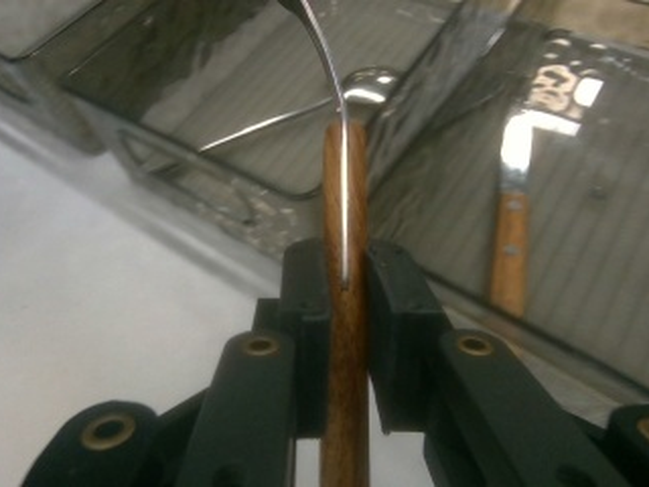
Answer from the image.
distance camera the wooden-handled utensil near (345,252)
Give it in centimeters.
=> The wooden-handled utensil near (345,252) sits about 9.0 cm away.
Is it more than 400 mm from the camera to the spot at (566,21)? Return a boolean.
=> False
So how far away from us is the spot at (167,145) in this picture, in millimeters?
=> Roughly 190 mm from the viewpoint.
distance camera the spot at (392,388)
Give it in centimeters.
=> Around 7.7 cm.
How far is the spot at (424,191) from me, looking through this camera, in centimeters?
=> 25.1 cm, roughly.
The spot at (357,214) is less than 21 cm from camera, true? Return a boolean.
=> True
